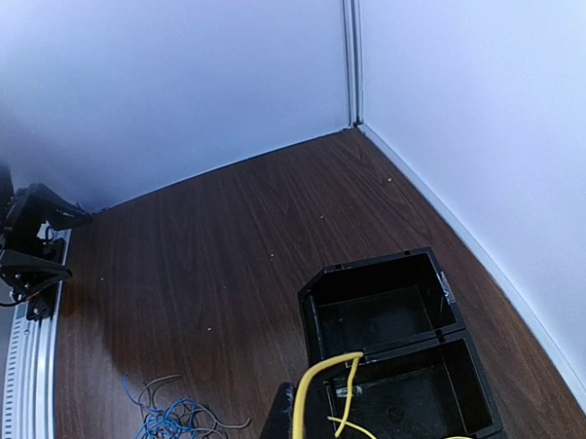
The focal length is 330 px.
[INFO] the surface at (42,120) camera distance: 0.530 meters
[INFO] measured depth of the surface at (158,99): 0.610 meters
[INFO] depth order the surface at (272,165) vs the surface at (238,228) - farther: the surface at (272,165)
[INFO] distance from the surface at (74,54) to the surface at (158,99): 0.202 meters
